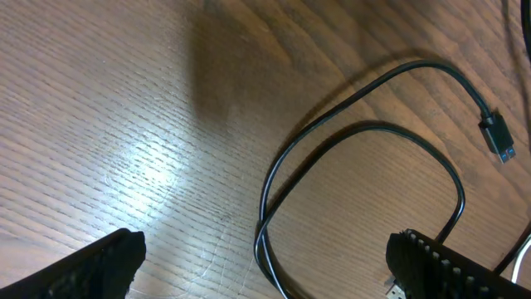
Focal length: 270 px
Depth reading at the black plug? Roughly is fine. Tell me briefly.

It's 195 mm away.

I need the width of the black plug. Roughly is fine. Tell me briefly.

Close to 18 mm.

